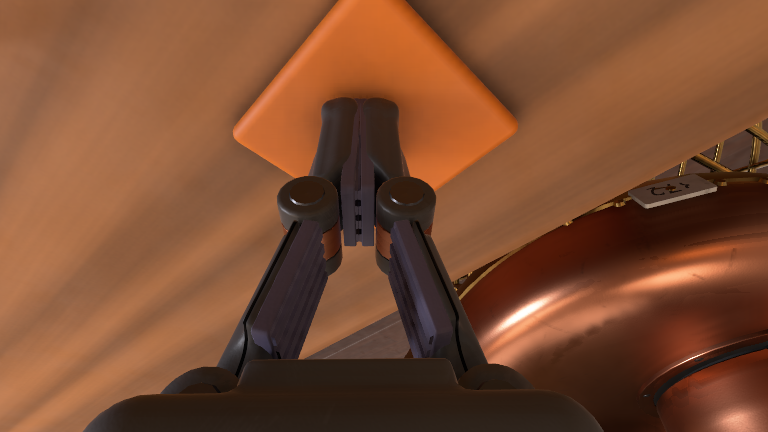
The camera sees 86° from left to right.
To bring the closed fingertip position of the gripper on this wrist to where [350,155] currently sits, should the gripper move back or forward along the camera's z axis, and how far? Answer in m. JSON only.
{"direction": "back", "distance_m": 0.021}

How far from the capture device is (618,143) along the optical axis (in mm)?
161

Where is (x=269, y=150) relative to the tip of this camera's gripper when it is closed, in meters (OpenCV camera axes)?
(-0.034, -0.003, 0.016)

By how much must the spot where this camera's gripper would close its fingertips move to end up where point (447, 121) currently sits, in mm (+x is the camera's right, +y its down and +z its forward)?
(30, -12, 9)

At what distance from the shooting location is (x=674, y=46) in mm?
134

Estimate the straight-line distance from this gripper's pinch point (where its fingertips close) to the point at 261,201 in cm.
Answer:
6.5

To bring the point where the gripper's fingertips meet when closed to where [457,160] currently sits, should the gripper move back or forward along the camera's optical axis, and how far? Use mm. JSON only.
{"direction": "forward", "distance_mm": 21}

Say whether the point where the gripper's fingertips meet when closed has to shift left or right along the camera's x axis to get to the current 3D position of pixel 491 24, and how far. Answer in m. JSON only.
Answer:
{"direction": "right", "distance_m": 0.041}

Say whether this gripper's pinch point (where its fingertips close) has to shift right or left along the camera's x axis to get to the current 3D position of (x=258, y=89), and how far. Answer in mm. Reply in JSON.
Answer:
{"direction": "left", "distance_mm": 35}

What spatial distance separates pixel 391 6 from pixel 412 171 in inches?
2.37

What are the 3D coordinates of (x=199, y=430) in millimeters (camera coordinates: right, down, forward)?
(-23, 27, 51)

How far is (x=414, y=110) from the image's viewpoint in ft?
0.460

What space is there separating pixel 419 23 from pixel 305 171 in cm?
6.7

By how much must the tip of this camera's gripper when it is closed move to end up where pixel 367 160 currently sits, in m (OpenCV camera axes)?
(0.003, 0.006, -0.022)

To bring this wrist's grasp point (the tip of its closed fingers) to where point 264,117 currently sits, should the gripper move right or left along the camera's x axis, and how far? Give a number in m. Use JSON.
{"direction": "left", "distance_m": 0.033}

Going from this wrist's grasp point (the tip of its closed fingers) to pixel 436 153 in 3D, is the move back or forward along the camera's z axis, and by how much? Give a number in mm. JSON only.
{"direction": "forward", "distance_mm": 18}

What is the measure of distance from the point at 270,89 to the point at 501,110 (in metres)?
0.078

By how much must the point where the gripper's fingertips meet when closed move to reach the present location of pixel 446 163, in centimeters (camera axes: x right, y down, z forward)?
(3.1, 0.1, 2.2)

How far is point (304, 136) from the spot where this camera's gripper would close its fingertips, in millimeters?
25

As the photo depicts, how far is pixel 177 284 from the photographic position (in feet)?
0.724
